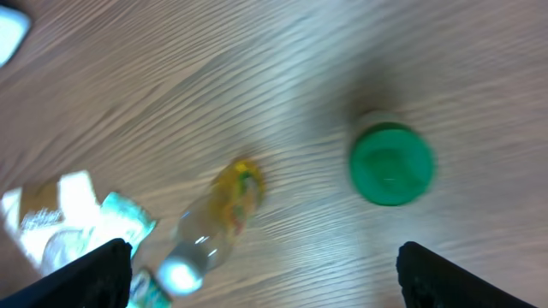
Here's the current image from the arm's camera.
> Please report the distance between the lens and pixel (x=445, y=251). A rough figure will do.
315 mm
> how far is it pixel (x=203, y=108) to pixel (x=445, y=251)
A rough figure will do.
324 mm
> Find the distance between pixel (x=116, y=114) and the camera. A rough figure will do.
349 mm
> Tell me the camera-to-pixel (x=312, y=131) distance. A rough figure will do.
304 mm
